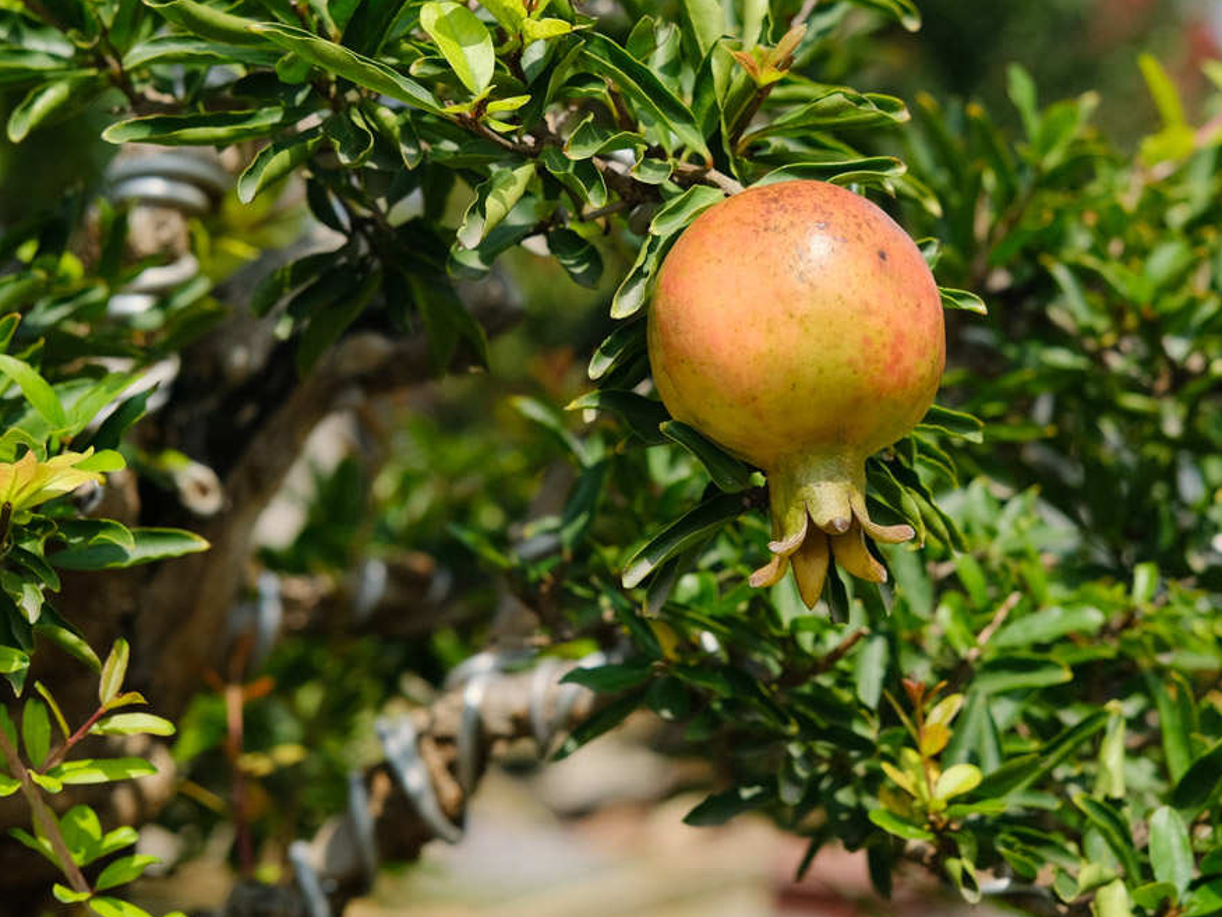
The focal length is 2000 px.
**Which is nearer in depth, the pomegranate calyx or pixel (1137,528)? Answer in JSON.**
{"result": "pomegranate calyx"}

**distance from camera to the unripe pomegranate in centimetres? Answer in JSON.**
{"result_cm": 35.7}

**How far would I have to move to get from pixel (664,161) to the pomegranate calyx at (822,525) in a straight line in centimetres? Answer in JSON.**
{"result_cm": 8.1}

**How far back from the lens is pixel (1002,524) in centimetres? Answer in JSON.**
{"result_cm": 51.7}

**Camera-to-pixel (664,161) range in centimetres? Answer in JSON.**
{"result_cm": 39.4}

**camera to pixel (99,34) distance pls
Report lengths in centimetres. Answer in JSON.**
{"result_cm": 45.2}

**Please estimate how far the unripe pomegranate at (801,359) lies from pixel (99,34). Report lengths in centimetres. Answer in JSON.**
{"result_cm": 19.7}

